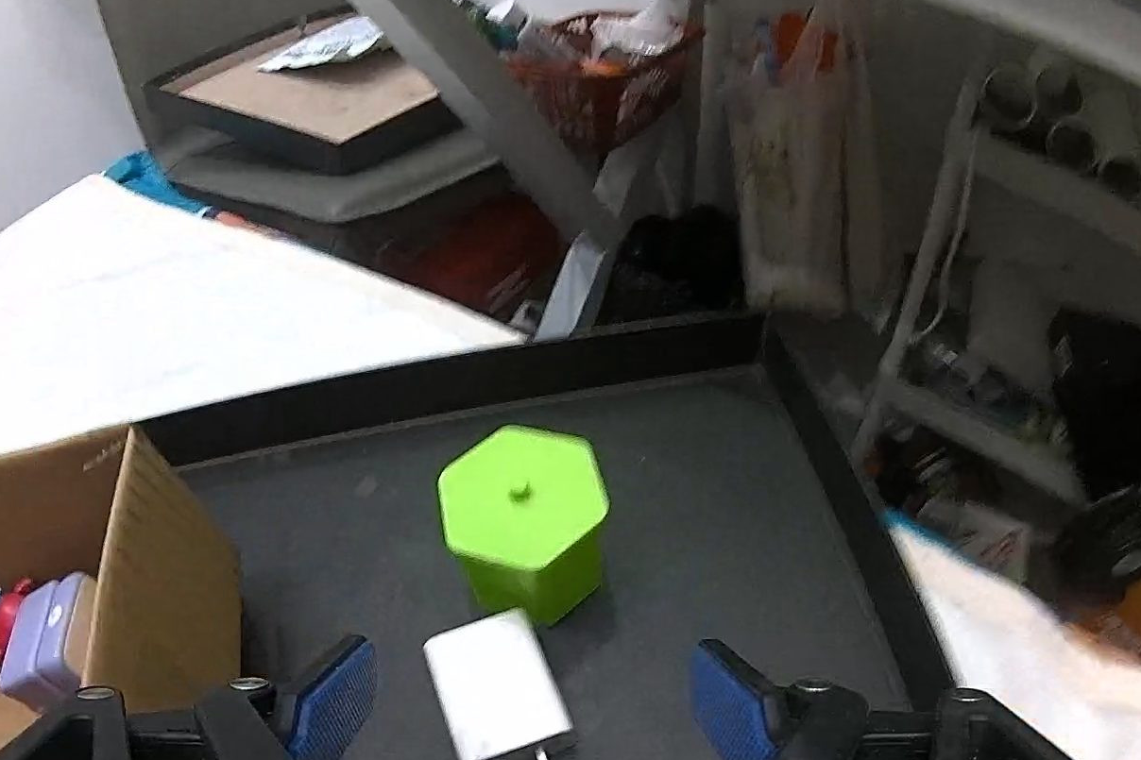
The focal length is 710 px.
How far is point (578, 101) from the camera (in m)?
0.481
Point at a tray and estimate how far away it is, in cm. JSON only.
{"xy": [731, 534], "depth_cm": 25.3}
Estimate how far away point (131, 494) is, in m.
0.173
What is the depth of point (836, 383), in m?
0.783
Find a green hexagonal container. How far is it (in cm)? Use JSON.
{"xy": [525, 533], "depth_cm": 20.8}
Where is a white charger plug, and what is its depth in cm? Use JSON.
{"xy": [502, 703], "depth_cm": 20.2}
